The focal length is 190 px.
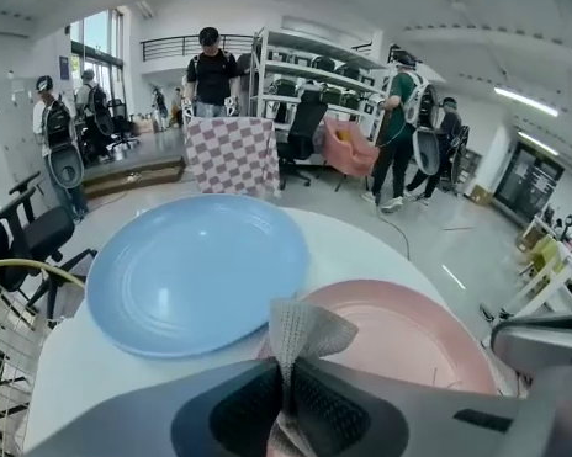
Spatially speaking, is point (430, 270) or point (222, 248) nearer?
point (222, 248)

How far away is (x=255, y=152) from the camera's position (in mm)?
1423

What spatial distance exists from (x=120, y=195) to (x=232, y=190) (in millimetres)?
1558

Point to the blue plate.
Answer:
(195, 271)

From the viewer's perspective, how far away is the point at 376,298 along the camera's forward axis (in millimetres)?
182

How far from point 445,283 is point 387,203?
1097 mm

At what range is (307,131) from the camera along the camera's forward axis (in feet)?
6.544

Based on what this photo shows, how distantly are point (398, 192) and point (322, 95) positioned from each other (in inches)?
61.77

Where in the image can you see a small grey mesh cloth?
(301, 330)

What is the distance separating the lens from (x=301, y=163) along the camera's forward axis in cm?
266.8

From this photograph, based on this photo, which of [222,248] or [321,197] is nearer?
[222,248]

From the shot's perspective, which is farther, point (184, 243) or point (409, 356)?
point (184, 243)

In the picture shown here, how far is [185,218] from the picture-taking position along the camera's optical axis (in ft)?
0.819

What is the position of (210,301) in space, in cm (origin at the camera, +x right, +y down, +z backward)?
(-7.7, 7.2, -17.0)

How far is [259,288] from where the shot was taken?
0.593 feet

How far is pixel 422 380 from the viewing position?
12.4 cm

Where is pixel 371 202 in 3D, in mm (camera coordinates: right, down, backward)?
(1014, -330, -2148)

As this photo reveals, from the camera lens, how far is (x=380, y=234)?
1.612 m

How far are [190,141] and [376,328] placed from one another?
1.448 metres
